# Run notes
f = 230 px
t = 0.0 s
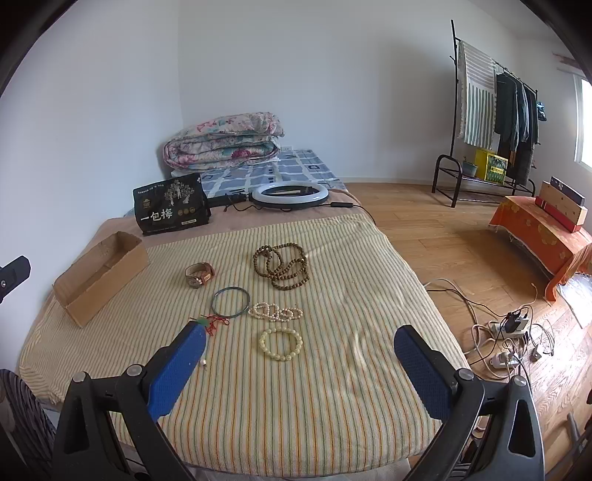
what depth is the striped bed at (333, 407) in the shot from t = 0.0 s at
22.7 cm

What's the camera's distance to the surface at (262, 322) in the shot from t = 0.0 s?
34.2 cm

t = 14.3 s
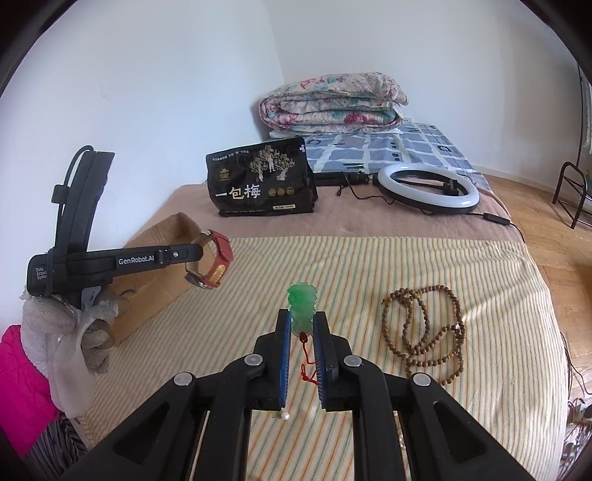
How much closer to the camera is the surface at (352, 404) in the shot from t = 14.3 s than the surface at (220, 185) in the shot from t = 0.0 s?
90.9 cm

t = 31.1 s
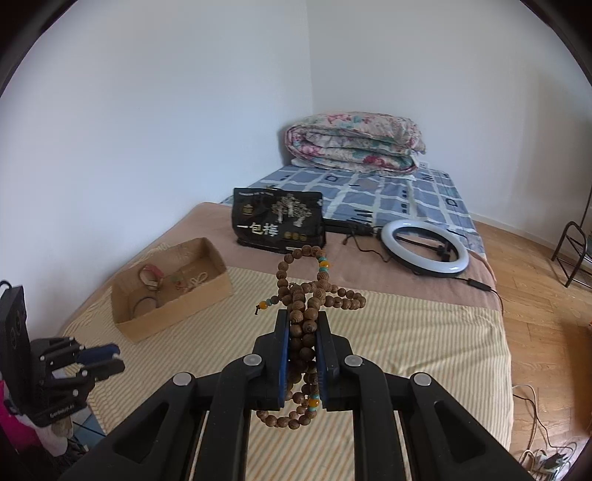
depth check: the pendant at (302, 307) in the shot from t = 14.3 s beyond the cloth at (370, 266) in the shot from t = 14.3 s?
No

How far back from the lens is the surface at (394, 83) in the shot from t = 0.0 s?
136.1 cm

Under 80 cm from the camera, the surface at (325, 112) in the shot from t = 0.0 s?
No

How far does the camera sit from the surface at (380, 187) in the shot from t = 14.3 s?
47.0 cm

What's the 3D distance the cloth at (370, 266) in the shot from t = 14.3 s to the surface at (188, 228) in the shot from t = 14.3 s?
36.3 cm

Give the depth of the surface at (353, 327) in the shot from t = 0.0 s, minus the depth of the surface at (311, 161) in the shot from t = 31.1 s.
-85.3 cm

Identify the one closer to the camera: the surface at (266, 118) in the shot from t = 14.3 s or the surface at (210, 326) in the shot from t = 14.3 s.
The surface at (210, 326) in the shot from t = 14.3 s

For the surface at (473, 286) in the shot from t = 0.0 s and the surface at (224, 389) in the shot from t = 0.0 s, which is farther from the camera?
The surface at (473, 286) in the shot from t = 0.0 s

